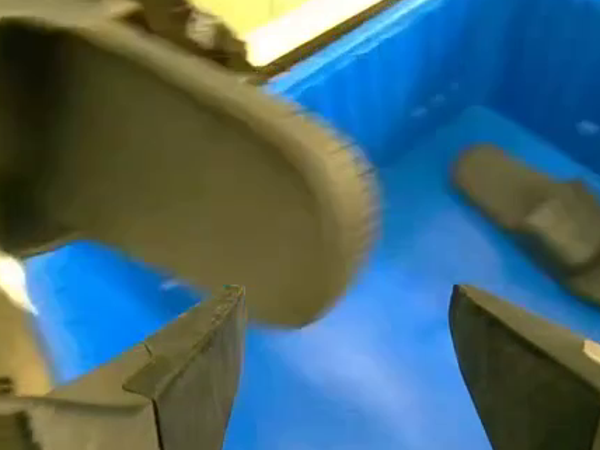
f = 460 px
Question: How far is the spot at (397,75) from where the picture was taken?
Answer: 48.4 cm

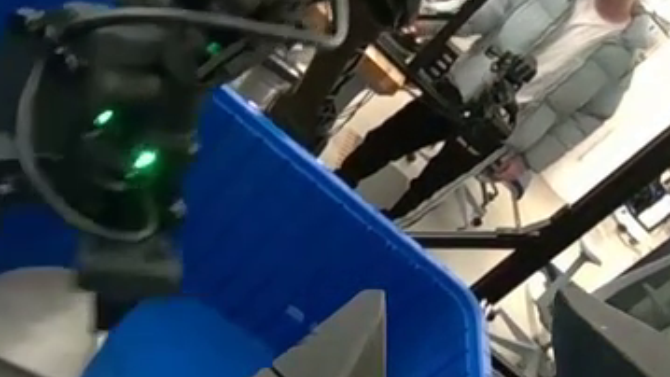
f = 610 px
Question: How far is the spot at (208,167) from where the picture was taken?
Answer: 59.8 cm

